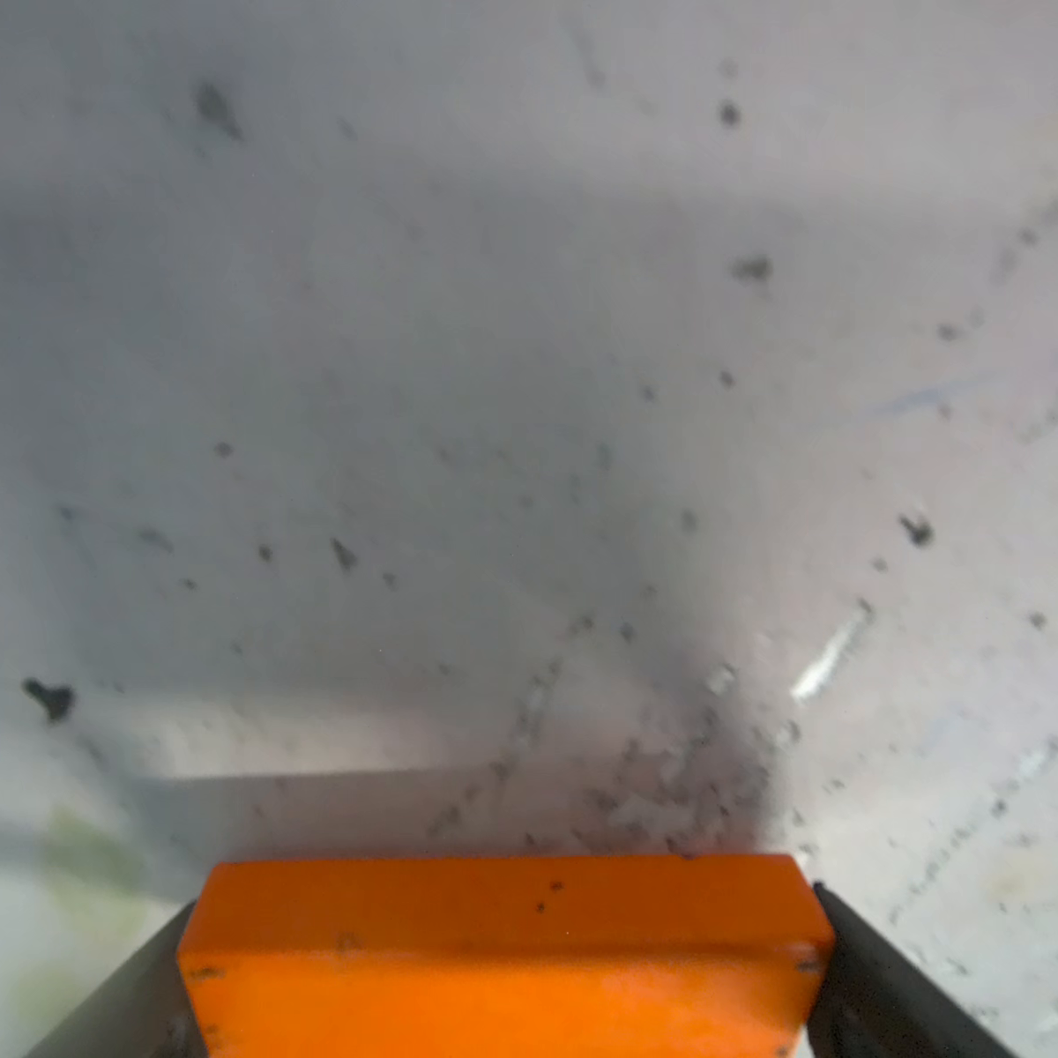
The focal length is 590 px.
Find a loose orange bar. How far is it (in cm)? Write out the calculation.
Pixel: (503, 961)
Endpoints: (179, 956), (829, 956)
Size in the image = 829 - 179 = 650 px
True size ≈ 8.7 cm
Distance = focal length × true size / size in the image = 590 × 8.7 / 650 = 7.9 cm
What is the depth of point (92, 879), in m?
0.097
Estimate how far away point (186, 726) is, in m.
0.085
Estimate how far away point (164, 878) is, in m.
0.097
